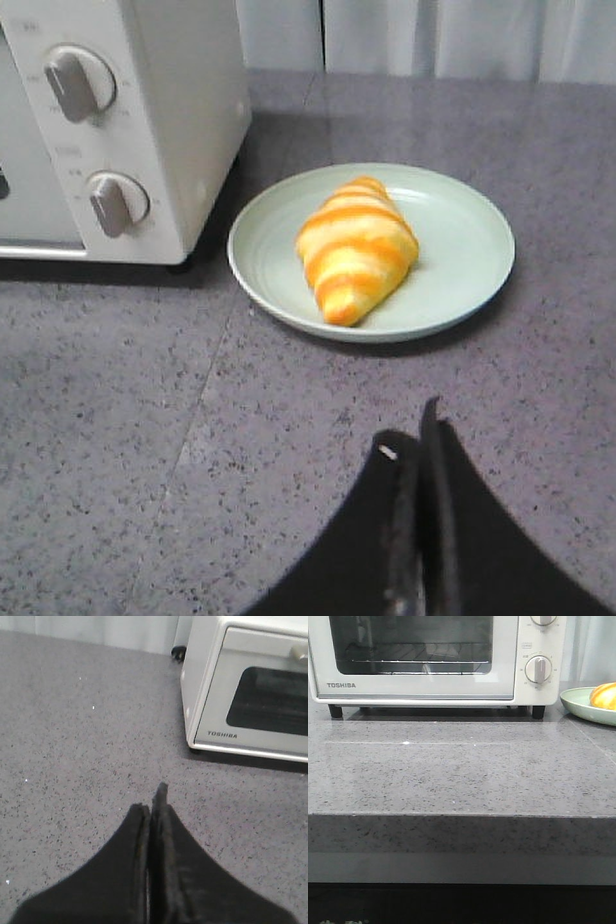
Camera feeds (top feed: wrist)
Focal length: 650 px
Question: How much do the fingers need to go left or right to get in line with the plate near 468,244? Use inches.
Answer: 1.6 right

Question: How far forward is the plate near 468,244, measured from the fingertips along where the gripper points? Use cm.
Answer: 36.4

